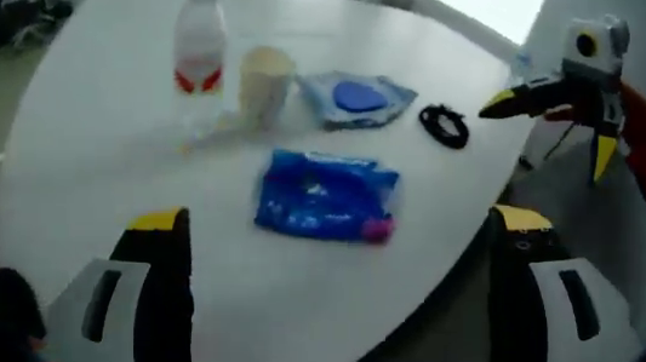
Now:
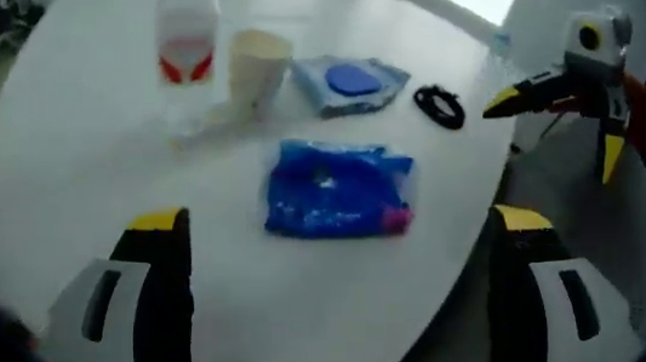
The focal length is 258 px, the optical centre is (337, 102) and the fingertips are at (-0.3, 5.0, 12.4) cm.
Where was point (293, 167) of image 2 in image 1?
[284, 174]
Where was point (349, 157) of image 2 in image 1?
[337, 168]
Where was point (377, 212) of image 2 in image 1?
[358, 221]
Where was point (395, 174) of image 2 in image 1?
[381, 188]
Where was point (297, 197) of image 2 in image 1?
[286, 201]
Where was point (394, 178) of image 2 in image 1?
[380, 191]
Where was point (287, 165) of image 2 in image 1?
[277, 172]
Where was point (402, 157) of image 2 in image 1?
[390, 172]
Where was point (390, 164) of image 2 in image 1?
[378, 177]
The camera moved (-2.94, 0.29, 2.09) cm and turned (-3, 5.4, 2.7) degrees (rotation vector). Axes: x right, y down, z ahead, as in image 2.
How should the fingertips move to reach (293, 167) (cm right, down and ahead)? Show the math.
Match in image 1: (284, 174)
Lens distortion: small
With the camera's turn undone = (284, 174) rotated by (3, -5.4, -2.7) degrees = (262, 164)
Parallax in x = 262 - 293 = -31 px
Pixels from centre = 262 - 337 = -75 px
Depth = (focal length * move right - pixels from centre * move ahead) / parallax = (258 * (-2.94) - (-75) * 2.09) / (-31) = (-758.52 - (-156.75)) / (-31) = -601.77 / (-31) = 19.4 cm
Right of the camera ≈ -3.4 cm
Down from the camera ≈ 5.1 cm
From the fingertips = (right, down, depth) - fingertips = (-3.4, 5.1, 19.4) - (-0.3, 5.0, 12.4) = (-3.1, 0.1, 7.0) cm
If I closed now, would that point be between the fingertips? no
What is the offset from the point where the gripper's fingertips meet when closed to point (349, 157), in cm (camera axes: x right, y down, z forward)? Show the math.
Match in image 1: (337, 168)
Lens distortion: small
With the camera's turn undone = (337, 168) rotated by (3, -5.4, -2.7) degrees = (316, 155)
Parallax in x = 316 - 349 = -33 px
Pixels from centre = 316 - 337 = -21 px
Depth = (focal length * move right - pixels from centre * move ahead) / parallax = (258 * (-2.94) - (-21) * 2.09) / (-33) = (-758.52 - (-43.89)) / (-33) = -714.63 / (-33) = 21.7 cm
Right of the camera = (x - centre x) * depth / focal length = (349 - 337) * 21.7 / 258 = 1.0 cm
Down from the camera = (y - centre y) * depth / focal length = (157 - 102) * 21.7 / 258 = 4.6 cm
From the fingertips = (right, down, depth) - fingertips = (1.0, 4.6, 21.7) - (-0.3, 5.0, 12.4) = (1.3, -0.4, 9.3) cm
If I closed now, would that point be between the fingertips? no
